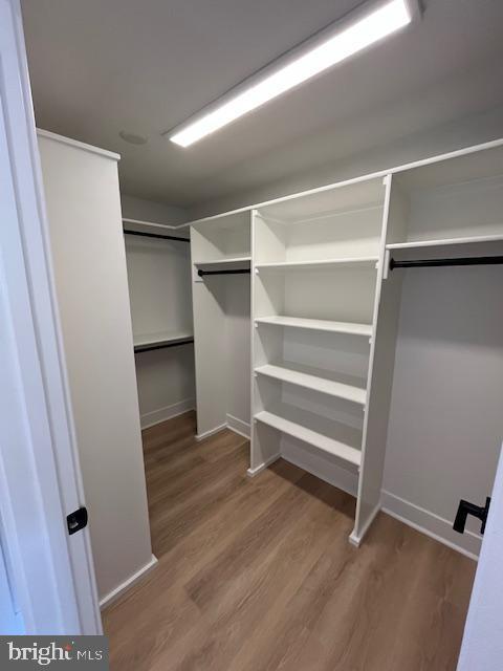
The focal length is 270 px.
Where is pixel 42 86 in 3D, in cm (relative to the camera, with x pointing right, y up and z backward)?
(-92, 110, -119)

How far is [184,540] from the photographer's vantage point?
5.78 feet

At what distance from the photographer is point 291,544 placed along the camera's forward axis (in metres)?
1.73

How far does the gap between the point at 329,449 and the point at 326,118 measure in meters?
1.98

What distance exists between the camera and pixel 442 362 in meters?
1.65

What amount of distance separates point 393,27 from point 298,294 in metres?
1.51

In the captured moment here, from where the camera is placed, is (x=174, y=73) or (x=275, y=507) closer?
(x=174, y=73)

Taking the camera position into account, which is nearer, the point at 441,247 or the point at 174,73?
the point at 174,73

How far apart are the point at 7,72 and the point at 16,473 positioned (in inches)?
31.9

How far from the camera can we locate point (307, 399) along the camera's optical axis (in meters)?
2.29

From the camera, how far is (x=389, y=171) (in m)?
1.33

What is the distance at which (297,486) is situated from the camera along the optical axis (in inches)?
87.3

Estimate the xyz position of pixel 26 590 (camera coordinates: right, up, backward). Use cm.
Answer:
(-54, -61, -65)

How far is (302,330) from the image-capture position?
7.41 ft

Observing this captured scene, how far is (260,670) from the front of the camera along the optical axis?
116cm

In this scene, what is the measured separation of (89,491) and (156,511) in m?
0.93

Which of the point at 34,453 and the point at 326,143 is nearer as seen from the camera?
the point at 34,453

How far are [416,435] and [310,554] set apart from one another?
1017 millimetres

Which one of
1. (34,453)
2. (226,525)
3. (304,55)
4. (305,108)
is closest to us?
(34,453)

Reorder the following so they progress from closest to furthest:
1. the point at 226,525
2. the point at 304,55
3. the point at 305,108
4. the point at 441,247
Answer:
the point at 304,55, the point at 305,108, the point at 441,247, the point at 226,525

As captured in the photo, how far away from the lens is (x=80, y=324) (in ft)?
3.75

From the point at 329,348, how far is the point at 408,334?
554 mm

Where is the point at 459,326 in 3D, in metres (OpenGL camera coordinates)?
(1.21, 0.05, -1.57)
